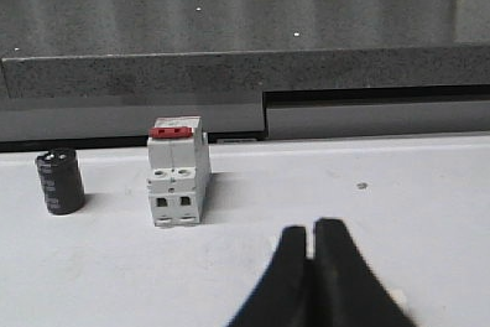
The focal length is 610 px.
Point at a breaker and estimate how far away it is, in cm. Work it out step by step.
Pixel: (180, 176)
Opposite edges: (178, 118), (178, 224)
Size in pixels = 224 - 118 = 106 px
Real size: about 8.2 cm
Distance from the camera = focal length * real size / size in pixels = 610 * 8.2 / 106 = 47.2 cm
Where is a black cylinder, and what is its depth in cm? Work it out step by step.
Pixel: (58, 167)
Opposite edges: (54, 149), (67, 213)
Size in pixels = sqrt((67 - 54)^2 + (213 - 149)^2) = 65 px
Real size: about 5.2 cm
Distance from the camera = focal length * real size / size in pixels = 610 * 5.2 / 65 = 48.8 cm
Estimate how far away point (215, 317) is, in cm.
38.0
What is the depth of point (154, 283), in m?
0.41
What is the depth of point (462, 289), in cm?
39.7
